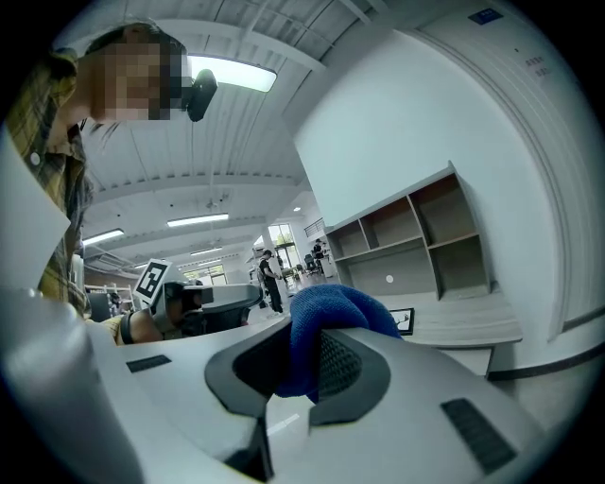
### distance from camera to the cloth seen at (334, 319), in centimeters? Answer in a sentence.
That's 8.5cm.

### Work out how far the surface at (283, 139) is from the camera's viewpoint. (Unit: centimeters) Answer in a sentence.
Its depth is about 187.5cm.

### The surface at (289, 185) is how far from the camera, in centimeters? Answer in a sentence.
It's roughly 297.0cm from the lens.

